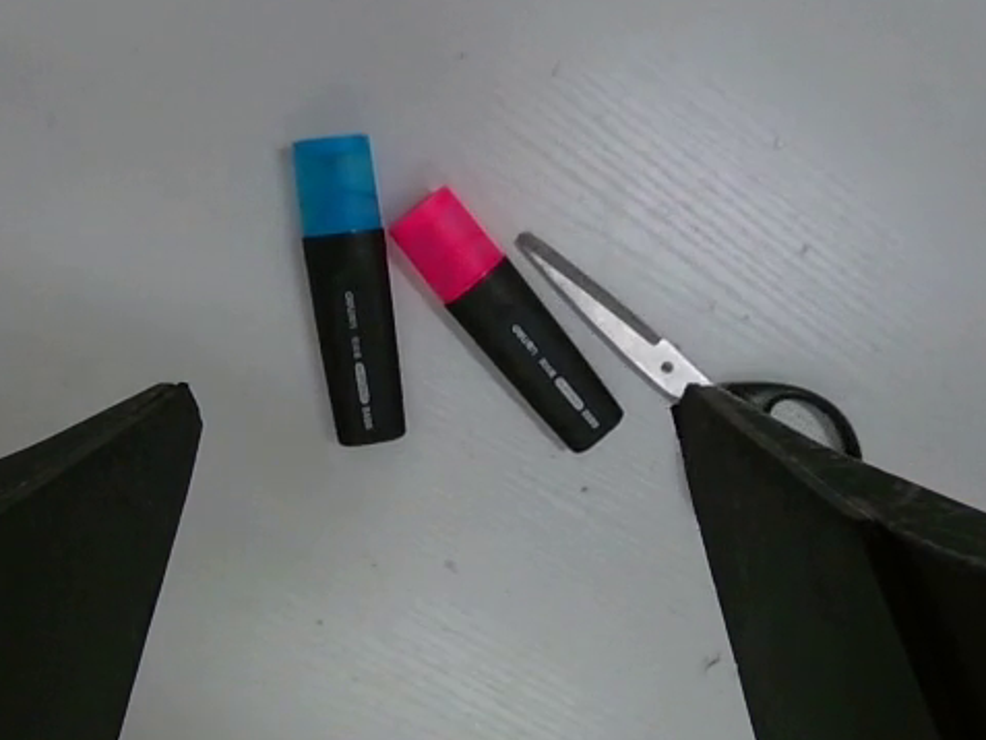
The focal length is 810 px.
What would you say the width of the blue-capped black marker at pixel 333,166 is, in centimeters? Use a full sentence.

The true width of the blue-capped black marker at pixel 333,166 is 2.6 cm.

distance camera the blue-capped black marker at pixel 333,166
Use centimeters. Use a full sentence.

The blue-capped black marker at pixel 333,166 is at a depth of 26.1 cm.

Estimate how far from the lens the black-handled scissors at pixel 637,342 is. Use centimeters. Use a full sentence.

The estimated depth of the black-handled scissors at pixel 637,342 from the camera is 29.3 cm.

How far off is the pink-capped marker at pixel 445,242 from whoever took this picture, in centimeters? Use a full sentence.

From where the picture was taken, the pink-capped marker at pixel 445,242 is about 26.8 cm away.

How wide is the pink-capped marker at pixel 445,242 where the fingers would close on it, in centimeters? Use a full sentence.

The real width of the pink-capped marker at pixel 445,242 is roughly 2.5 cm.

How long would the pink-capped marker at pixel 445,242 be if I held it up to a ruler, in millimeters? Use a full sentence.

End to end, the pink-capped marker at pixel 445,242 spans about 103 mm.

